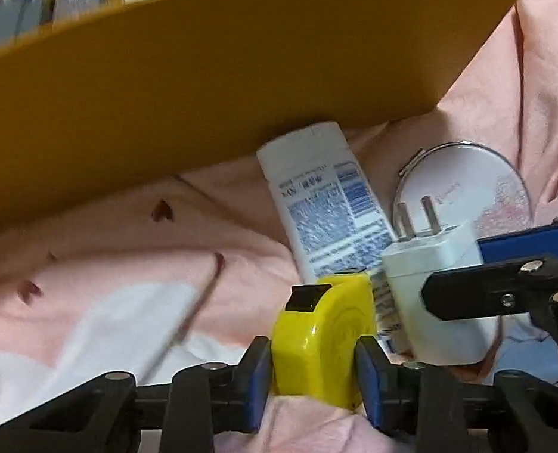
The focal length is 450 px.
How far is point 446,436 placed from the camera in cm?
6.8

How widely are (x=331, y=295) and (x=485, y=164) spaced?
0.128m

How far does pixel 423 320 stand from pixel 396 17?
0.391ft

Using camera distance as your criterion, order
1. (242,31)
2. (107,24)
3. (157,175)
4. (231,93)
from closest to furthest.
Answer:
1. (107,24)
2. (242,31)
3. (231,93)
4. (157,175)

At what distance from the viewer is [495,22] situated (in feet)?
0.549

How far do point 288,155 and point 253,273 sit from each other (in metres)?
0.056

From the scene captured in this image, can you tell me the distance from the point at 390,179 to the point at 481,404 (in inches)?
6.06

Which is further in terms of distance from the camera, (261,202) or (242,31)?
(261,202)

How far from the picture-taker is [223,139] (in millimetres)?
191

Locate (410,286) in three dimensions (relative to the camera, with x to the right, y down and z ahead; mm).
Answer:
(53, 24, 175)

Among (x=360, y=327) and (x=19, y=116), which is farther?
(x=360, y=327)

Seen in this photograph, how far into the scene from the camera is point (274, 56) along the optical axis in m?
0.145

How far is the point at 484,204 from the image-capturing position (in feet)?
0.698

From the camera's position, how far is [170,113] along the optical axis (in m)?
0.156

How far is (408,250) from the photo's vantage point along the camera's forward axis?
0.574ft

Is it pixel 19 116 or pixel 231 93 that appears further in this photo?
pixel 231 93

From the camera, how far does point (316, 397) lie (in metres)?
0.129

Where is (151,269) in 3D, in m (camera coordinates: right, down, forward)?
(-0.056, 0.018, 0.186)

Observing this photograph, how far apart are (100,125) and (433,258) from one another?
133 mm

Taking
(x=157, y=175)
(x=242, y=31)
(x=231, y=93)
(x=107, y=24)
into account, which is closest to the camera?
(x=107, y=24)

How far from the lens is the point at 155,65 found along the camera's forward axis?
0.127 m

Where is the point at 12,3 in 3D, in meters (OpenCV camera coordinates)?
(-0.119, -0.097, 0.150)

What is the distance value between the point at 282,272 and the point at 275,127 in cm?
6.6
